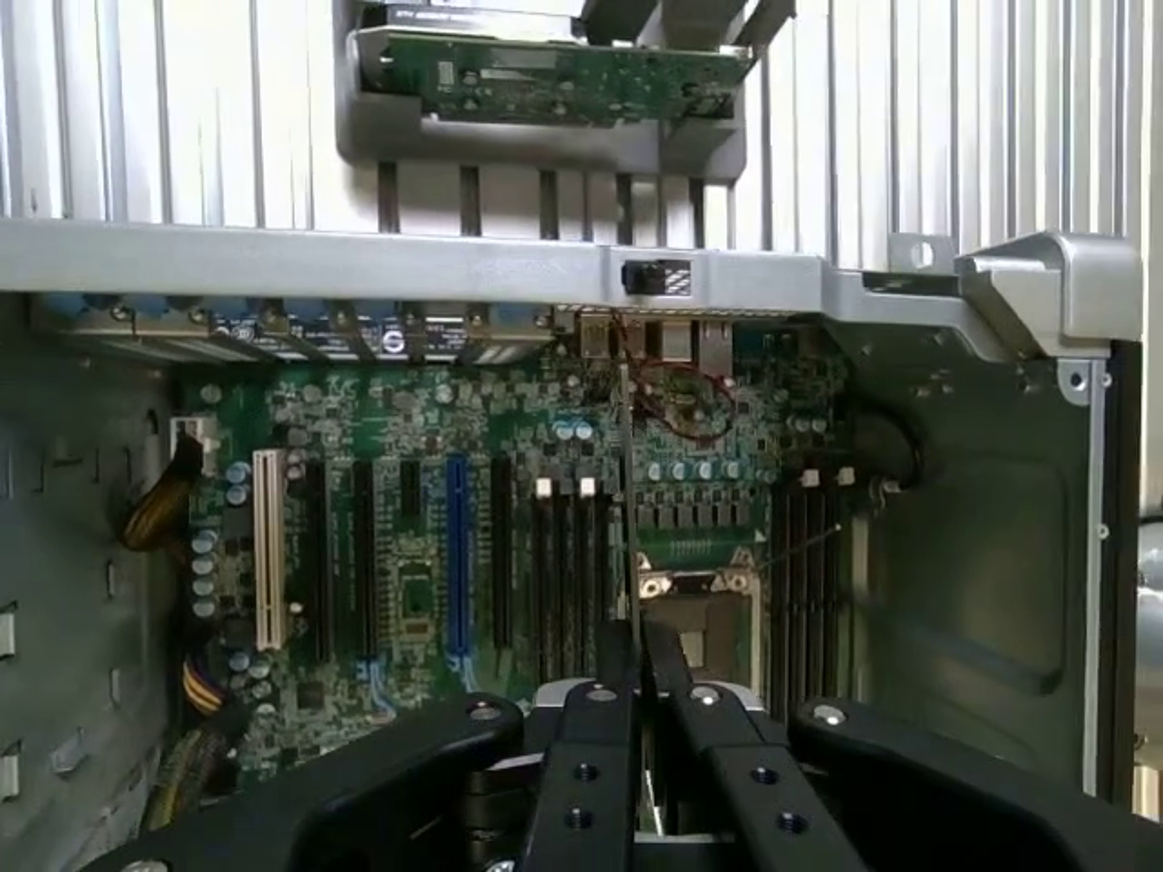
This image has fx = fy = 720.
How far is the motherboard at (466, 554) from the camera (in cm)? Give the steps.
Actual span ≈ 27.9 cm
Edges: (187, 577), (772, 530)
Span in pixels = sqrt((772 - 187)^2 + (577 - 530)^2) = 587 px
Depth = focal length * actual span / span in pixels = 720 * 27.9 / 587 = 34.2 cm
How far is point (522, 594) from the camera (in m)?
0.347
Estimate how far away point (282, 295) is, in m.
0.176
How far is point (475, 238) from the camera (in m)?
0.186
